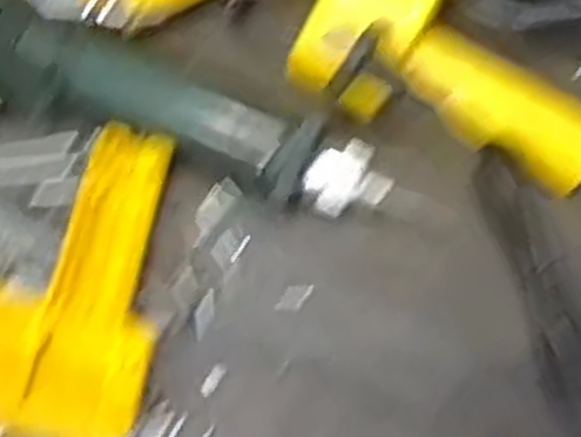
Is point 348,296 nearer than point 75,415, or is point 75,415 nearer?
point 75,415

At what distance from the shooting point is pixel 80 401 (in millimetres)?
369

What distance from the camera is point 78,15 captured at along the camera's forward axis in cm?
42.9

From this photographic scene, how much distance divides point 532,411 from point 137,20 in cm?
24.9

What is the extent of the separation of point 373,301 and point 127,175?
0.416 feet

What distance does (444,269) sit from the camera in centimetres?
42.8

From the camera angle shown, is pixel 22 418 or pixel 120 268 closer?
pixel 22 418

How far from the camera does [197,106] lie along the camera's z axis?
16.84 inches

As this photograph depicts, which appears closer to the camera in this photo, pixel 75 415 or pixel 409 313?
pixel 75 415

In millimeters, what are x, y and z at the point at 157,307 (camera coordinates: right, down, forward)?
(-59, 40, 410)

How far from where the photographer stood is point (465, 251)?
0.428 m

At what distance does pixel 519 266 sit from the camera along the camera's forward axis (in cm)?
42.1

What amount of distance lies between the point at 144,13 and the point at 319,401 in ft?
0.641

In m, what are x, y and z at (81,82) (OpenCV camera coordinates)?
(-0.098, -0.064, 0.432)

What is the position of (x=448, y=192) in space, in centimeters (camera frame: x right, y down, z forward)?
(7.2, -1.2, 43.5)

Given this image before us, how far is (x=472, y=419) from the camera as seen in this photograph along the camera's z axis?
1.333 ft

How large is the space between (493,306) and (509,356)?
0.077 feet

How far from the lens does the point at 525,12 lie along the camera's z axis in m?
0.457

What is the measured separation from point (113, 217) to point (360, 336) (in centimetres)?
12.4

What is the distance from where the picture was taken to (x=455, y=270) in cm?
42.7

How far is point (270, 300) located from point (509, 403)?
11.4cm
